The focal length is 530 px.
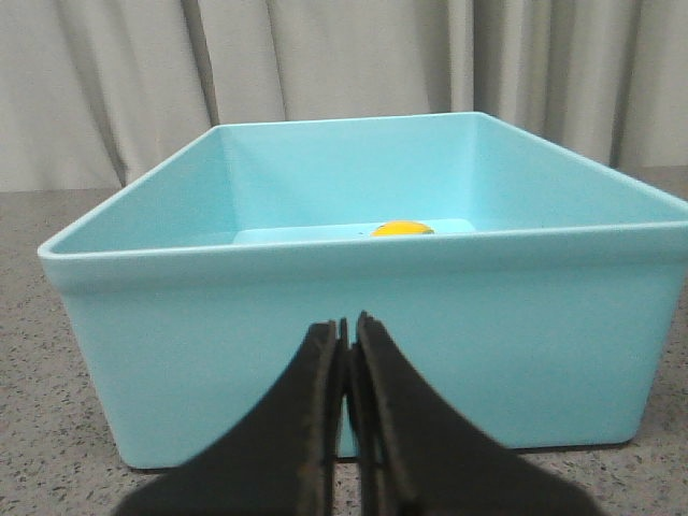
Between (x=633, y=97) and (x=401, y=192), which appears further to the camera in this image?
(x=633, y=97)

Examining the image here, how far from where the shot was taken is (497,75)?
0.667 meters

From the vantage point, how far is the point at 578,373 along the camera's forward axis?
20.4 cm

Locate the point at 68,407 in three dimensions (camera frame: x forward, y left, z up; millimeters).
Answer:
(266, 138, -87)

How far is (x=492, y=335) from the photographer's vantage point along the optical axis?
0.642 ft

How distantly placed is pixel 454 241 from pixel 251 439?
12.2 centimetres

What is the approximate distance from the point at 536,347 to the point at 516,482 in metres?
0.148

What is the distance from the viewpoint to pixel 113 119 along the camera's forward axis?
67.2 centimetres

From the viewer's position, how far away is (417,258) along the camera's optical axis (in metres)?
0.182

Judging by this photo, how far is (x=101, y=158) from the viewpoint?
26.91 inches

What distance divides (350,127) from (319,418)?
412mm

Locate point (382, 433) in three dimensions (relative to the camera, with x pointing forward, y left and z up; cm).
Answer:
(7.5, -0.5, -2.8)

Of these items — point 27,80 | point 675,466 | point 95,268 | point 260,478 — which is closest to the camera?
point 260,478

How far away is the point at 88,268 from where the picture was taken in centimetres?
17.9

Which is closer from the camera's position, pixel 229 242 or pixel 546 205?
pixel 546 205

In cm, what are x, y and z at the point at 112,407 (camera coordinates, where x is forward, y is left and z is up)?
(20.7, 9.1, -6.8)

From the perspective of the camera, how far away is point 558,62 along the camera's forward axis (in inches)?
26.73

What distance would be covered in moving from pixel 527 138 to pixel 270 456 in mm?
333

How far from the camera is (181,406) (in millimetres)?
206

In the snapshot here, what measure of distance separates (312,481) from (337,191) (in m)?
0.432

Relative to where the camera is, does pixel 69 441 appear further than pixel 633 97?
No

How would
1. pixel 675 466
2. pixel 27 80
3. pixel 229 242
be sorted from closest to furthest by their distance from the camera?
pixel 675 466
pixel 229 242
pixel 27 80

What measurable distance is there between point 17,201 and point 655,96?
0.800m
